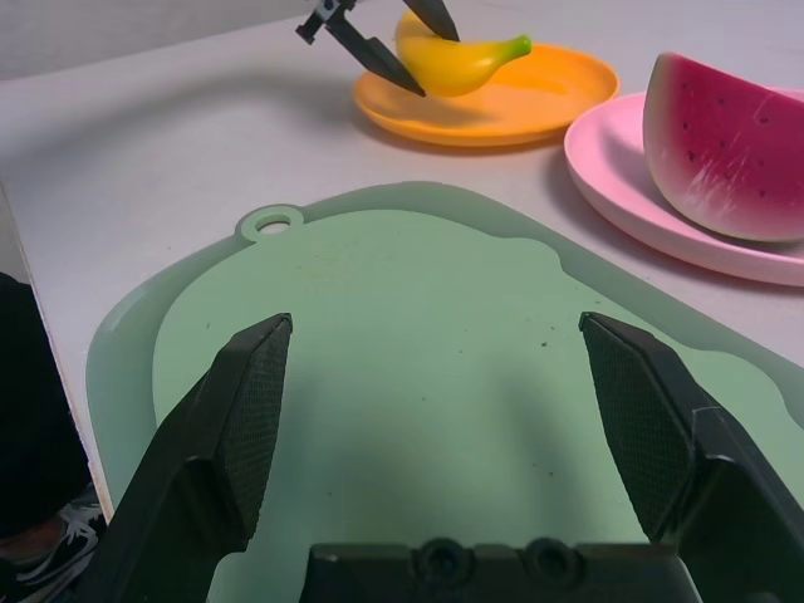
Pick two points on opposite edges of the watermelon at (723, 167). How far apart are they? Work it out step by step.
Actual span ≈ 7.3 cm
Endpoints: (723, 72), (723, 233)
Apparent span = 233 - 72 = 161 px
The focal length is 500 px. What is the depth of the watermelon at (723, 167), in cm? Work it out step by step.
Depth = focal length × actual span / apparent span = 500 × 7.3 / 161 = 22.7 cm
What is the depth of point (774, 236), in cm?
22.2
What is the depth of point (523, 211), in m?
0.29
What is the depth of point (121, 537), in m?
0.07
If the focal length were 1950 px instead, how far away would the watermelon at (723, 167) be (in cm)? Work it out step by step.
Depth = focal length × actual span / apparent span = 1950 × 7.3 / 161 = 88.4 cm
